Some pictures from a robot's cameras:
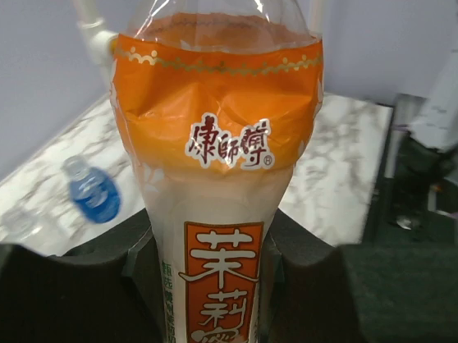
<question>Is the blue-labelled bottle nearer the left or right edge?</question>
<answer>left</answer>
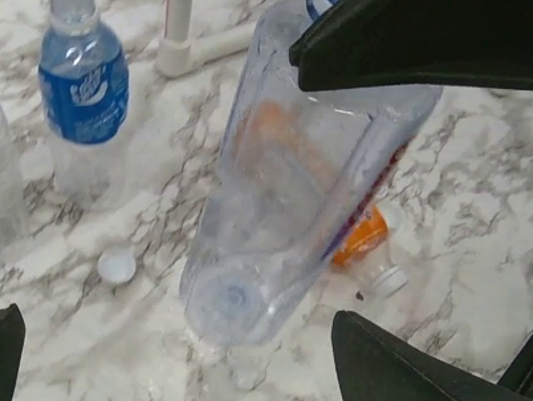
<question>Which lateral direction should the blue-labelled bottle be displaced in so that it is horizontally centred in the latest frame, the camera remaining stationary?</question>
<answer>right</answer>
